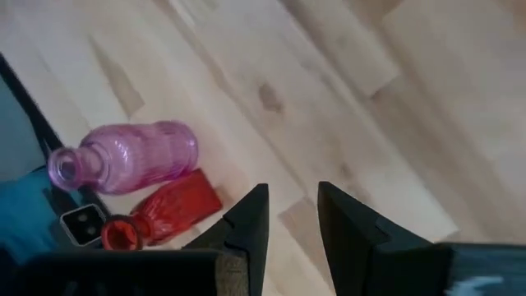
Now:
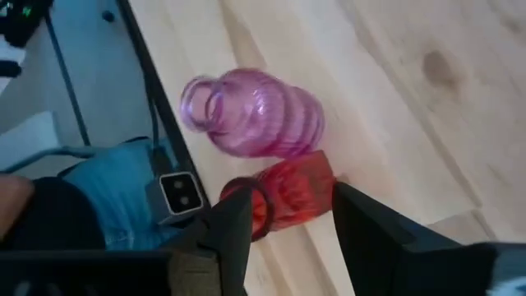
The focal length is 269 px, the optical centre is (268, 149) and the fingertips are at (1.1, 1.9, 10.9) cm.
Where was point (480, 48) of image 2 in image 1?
[291, 82]
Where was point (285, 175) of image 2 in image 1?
[166, 197]
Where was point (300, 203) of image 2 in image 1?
[179, 218]
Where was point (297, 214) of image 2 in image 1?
[176, 228]
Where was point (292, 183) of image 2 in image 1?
[173, 202]
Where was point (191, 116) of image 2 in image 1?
[61, 178]
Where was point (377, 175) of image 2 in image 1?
[242, 181]
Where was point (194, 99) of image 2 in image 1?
[59, 165]
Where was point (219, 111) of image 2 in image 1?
[85, 169]
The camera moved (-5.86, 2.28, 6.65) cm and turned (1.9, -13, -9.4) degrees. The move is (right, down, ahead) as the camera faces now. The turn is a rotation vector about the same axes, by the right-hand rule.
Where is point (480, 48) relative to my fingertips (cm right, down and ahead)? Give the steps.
In image 1: (291, 82)
Lens distortion: small
Without the rotation = (291, 82) rotated by (-1.9, 13, 9.4) degrees = (365, 98)
Shift in x = 365 - 480 = -115 px
Pixels from centre = 365 - 268 = 97 px
Depth = (focal length * move right - pixels from centre * move ahead) / shift = (269 * (-5.86) - 97 * 6.65) / (-115) = (-1576.34 - 645.05) / (-115) = -2221.39 / (-115) = 19.3 cm
Right of the camera ≈ 15.4 cm
Down from the camera ≈ -7.3 cm
From the fingertips = (right, down, depth) - fingertips = (15.4, -7.3, 19.3) - (1.1, 1.9, 10.9) = (14.3, -9.2, 8.4) cm
Would the fingertips close on that exact spot? no
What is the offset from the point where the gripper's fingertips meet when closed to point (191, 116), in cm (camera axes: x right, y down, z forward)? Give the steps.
In image 1: (61, 178)
Lens distortion: small
Without the rotation = (61, 178) rotated by (-1.9, 13, 9.4) degrees = (142, 157)
Shift in x = 142 - 191 = -49 px
Pixels from centre = 142 - 268 = -126 px
Depth = (focal length * move right - pixels from centre * move ahead) / shift = (269 * (-5.86) - (-126) * 6.65) / (-49) = (-1576.34 - (-837.9)) / (-49) = -738.44 / (-49) = 15.1 cm
Right of the camera = (x - centre x) * depth / focal length = (191 - 268) * 15.1 / 269 = -4.3 cm
Down from the camera = (y - centre y) * depth / focal length = (116 - 149) * 15.1 / 269 = -1.9 cm
From the fingertips = (right, down, depth) - fingertips = (-4.3, -1.9, 15.1) - (1.1, 1.9, 10.9) = (-5.4, -3.8, 4.2) cm
Would the fingertips close on that exact spot? no
